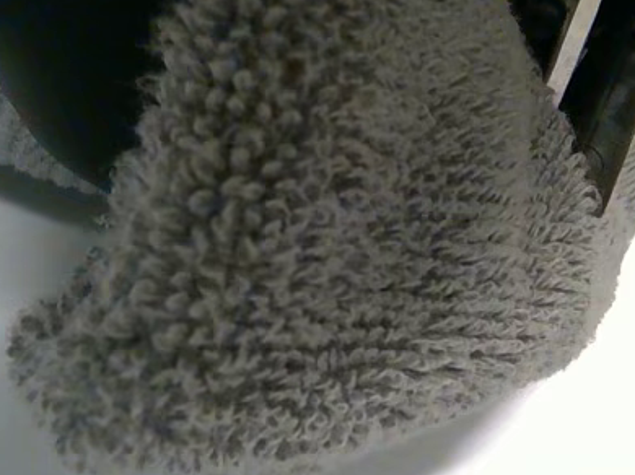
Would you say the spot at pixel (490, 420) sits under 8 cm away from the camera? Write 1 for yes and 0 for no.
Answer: 0
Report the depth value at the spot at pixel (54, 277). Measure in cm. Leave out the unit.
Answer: 12.5
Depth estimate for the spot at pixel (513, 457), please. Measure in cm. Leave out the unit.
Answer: 16.4
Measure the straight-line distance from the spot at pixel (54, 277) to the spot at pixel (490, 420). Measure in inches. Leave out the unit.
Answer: 4.4
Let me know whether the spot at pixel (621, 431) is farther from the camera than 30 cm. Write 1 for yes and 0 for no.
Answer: 0
